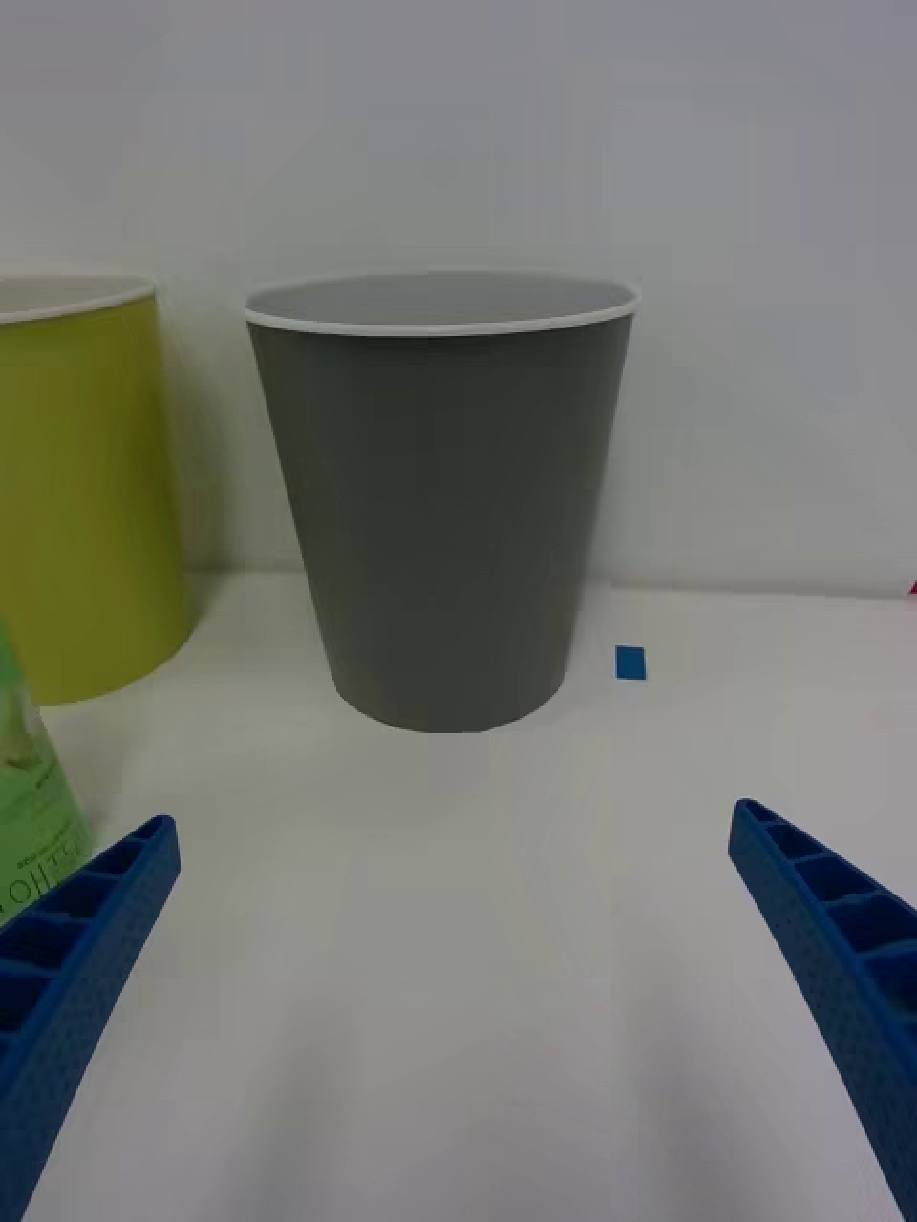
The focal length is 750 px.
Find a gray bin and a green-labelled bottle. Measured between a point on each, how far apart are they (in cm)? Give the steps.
Gray bin: at (444, 482), depth ~ 34.0 cm
Green-labelled bottle: at (42, 833), depth ~ 32.4 cm
Gap in the image plane ~ 23.4 cm
Depth gap = 34.0 - 32.4 = 1.6 cm
Straight-line distance = sqrt(gap in the image plane**2 + depth gap**2) = sqrt(23.4**2 + 1.6**2) = 23.5 cm
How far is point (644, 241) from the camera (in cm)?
44.9
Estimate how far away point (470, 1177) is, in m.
0.247
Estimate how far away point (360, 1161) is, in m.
0.251
